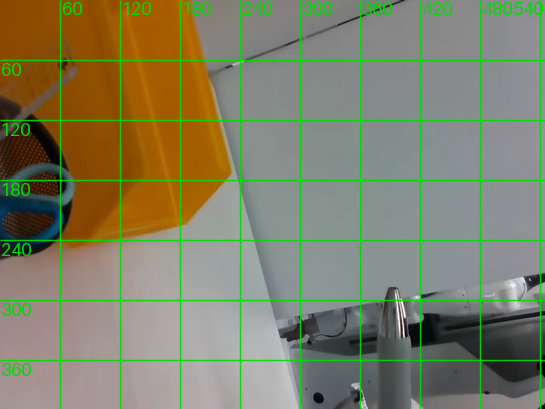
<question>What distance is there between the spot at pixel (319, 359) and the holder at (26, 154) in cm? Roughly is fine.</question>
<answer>185 centimetres</answer>
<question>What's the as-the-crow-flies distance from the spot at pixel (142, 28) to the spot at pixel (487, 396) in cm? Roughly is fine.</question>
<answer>180 centimetres</answer>
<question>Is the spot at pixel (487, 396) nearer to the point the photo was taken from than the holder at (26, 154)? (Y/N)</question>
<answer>N</answer>
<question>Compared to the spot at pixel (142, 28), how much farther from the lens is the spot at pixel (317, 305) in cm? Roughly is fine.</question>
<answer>31 centimetres</answer>
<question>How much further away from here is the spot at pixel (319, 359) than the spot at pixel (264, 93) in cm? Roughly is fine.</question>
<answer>123 centimetres</answer>
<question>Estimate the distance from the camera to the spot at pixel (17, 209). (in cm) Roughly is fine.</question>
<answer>28 centimetres</answer>
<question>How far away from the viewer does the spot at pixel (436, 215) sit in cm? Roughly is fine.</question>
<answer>72 centimetres</answer>
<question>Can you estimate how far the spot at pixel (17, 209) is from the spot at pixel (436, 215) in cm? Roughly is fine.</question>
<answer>57 centimetres</answer>
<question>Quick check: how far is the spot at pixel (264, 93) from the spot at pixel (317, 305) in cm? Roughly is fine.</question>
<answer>33 centimetres</answer>
